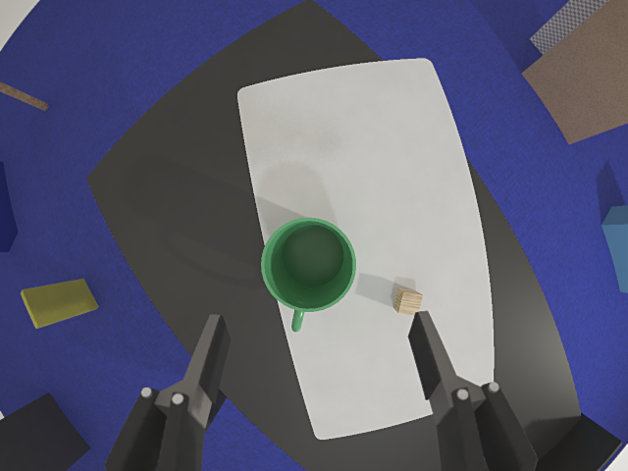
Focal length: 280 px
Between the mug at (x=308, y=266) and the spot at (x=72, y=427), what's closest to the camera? mug at (x=308, y=266)
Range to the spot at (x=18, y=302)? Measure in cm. 125.7
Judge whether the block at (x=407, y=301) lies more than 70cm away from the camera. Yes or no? No
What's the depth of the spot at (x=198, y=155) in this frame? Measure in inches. 14.2
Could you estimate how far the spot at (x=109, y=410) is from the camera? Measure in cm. 122.9
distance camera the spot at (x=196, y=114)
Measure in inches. 14.2
